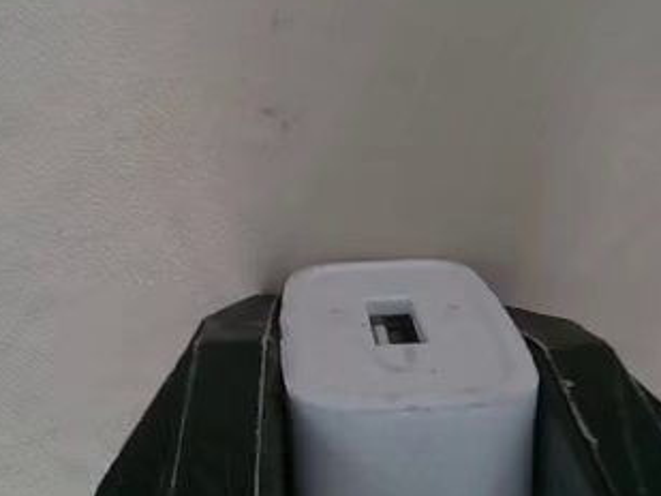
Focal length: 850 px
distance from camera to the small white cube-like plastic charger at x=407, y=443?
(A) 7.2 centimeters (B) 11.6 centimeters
(A)
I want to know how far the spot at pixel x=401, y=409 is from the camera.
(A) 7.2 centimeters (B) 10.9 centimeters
(A)
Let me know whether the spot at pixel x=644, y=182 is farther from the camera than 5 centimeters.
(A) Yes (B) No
(A)
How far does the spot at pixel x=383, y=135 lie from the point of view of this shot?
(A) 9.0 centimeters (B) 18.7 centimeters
(A)
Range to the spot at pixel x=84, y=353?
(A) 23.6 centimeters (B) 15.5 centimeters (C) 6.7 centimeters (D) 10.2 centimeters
(D)
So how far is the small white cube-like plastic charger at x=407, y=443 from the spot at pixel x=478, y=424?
0.6 centimeters
